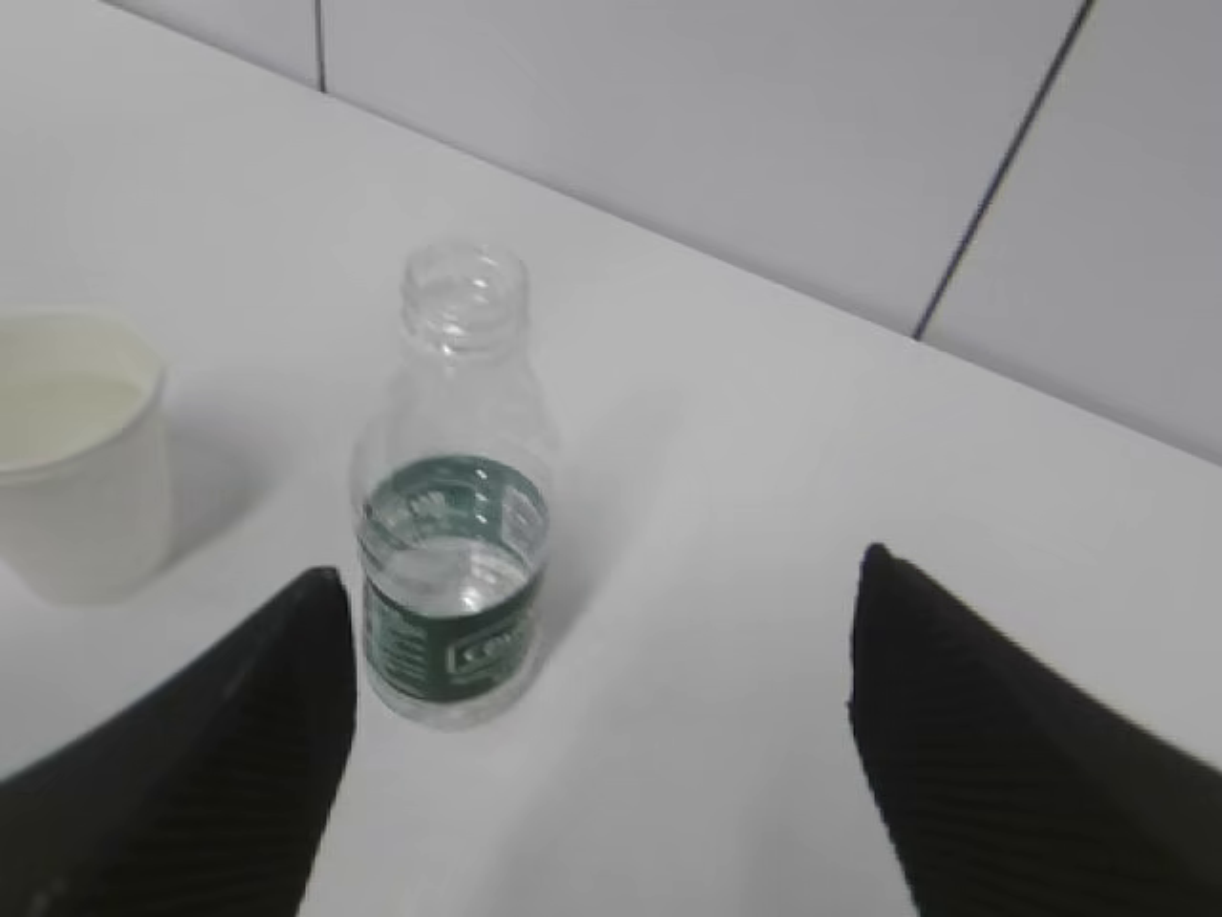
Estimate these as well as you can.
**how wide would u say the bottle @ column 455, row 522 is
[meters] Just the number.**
0.06

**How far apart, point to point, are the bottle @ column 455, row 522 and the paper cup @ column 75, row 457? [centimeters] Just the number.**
12

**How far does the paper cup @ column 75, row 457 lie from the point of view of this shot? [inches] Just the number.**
11

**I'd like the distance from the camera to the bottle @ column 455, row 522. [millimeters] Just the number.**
257

